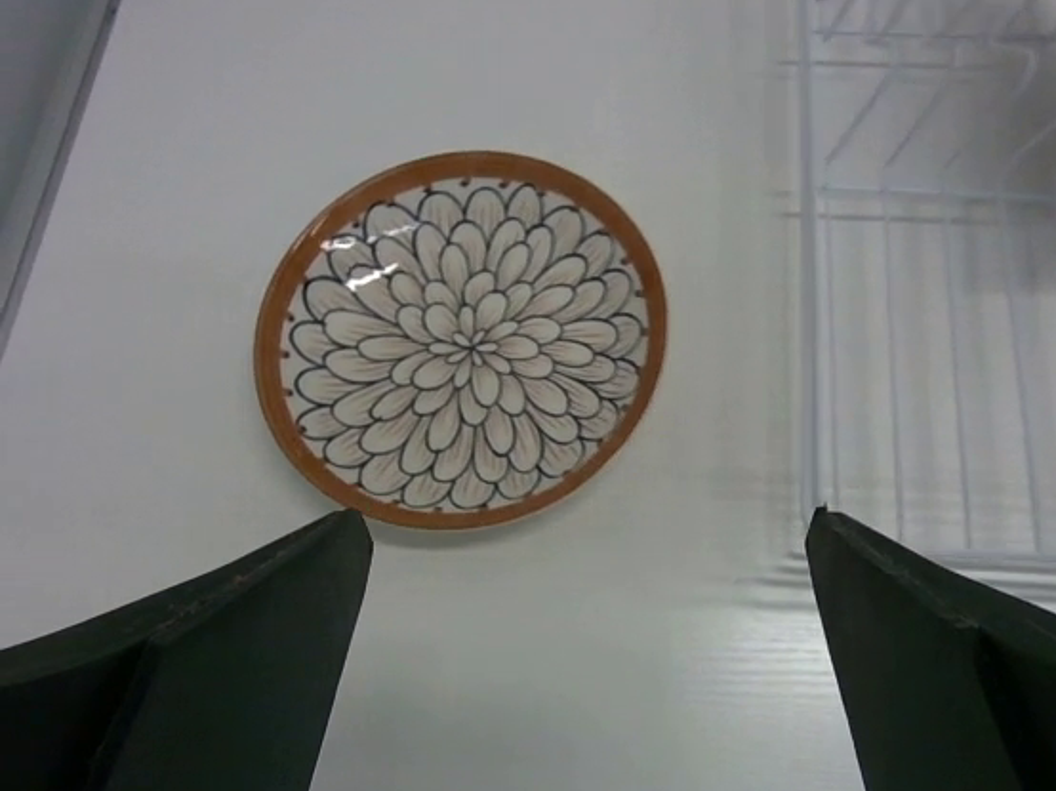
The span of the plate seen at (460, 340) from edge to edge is 0.20 m.
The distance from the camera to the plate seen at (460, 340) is 0.39 m.
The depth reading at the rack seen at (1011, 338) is 0.39 m.
